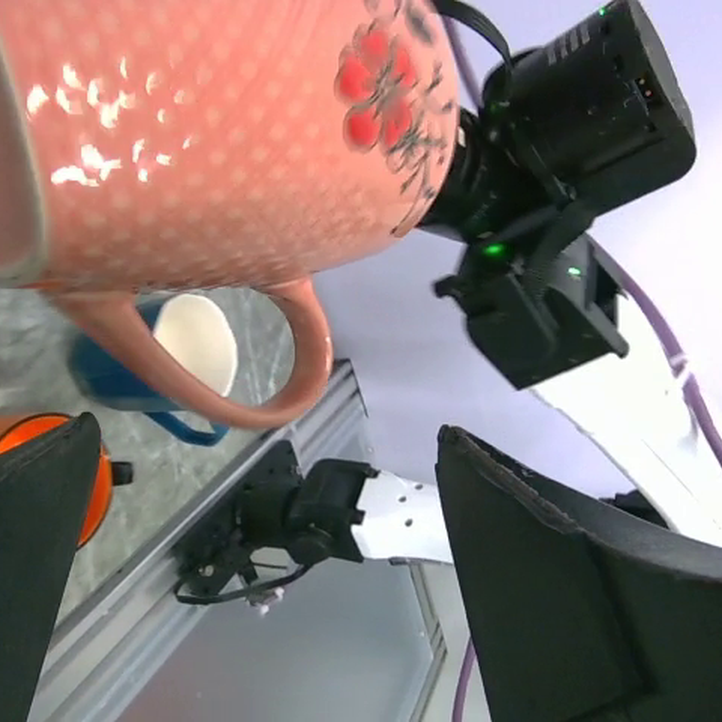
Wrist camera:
**Question:** With x growing to the right, is centre_x minus the pink mug's x less than zero?
1. no
2. yes
**Answer:** 1

**Question:** If you stood where the camera is, facing the same way, which way, right or left, would you turn your head to look straight at the pink mug?
1. right
2. left
**Answer:** 2

